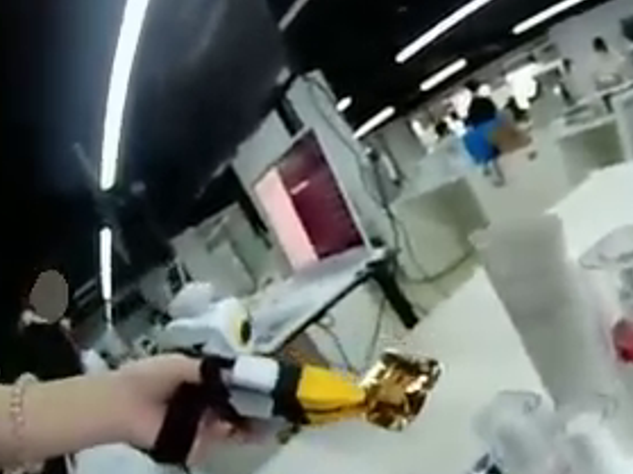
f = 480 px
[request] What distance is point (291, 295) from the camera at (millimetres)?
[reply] 916 mm.
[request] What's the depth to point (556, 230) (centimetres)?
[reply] 17.7 cm.
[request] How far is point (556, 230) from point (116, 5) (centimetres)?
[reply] 298.0 cm.
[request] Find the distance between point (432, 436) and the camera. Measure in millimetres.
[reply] 421 mm.
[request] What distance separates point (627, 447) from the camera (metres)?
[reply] 0.139 m.
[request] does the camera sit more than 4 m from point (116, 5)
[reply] Nope.
